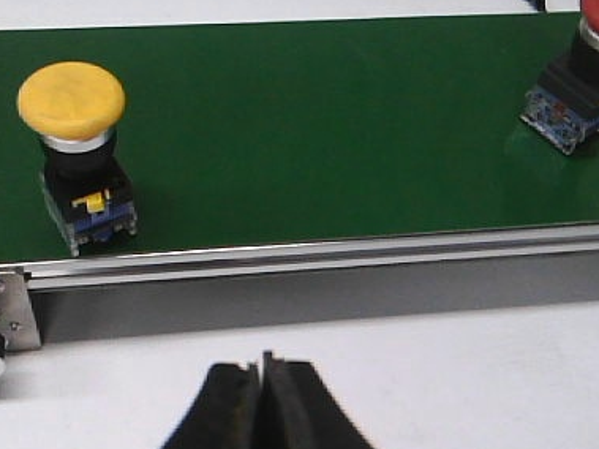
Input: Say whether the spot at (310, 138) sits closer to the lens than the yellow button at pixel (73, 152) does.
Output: no
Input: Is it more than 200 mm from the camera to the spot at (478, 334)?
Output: yes
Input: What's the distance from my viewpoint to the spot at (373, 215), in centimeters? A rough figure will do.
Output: around 35 cm
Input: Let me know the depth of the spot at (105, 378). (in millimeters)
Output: around 368 mm
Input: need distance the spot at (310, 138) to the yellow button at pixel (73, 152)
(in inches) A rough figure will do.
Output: around 5 in
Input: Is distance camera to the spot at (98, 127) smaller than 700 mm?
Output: yes
